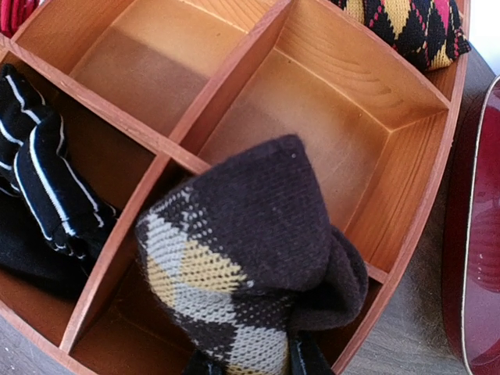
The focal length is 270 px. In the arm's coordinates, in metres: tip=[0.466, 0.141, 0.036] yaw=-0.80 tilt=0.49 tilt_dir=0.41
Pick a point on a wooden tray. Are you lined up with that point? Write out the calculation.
Wooden tray: pixel (164, 87)
Spot straight below the gripper: (258, 328)
Error right in the picture ≈ -0.039 m
Error up in the picture ≈ 0.106 m
Picture right, in the arm's axes = (cos(yaw), sin(yaw)) = (cos(-0.80), sin(-0.80)) = (0.697, -0.717)
Picture up, in the arm's axes = (-sin(yaw), cos(yaw)) = (0.717, 0.697)
Move = error right × picture right + error up × picture up = -0.039 × (0.697, -0.717) + 0.106 × (0.717, 0.697) = (0.049, 0.102) m
Goal = tip + move = (0.466, 0.141) + (0.049, 0.102) = (0.515, 0.243) m
Length of the move = √(0.049² + 0.102²) = 0.113 m
Lined up (within 0.02 m)? 0.113 ≥ 0.02, so no
